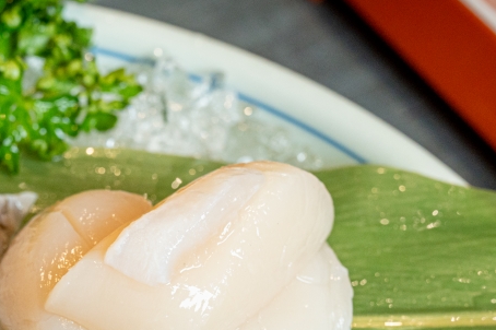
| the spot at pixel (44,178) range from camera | 25.8 centimeters. |
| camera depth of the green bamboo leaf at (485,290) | 24.1 centimeters. |
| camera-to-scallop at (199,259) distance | 21.4 centimeters. |
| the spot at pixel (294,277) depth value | 23.0 centimeters. |
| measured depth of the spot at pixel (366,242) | 24.9 centimeters. |
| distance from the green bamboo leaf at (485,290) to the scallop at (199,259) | 6.9 centimeters. |
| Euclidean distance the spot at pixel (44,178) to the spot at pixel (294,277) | 6.6 centimeters. |
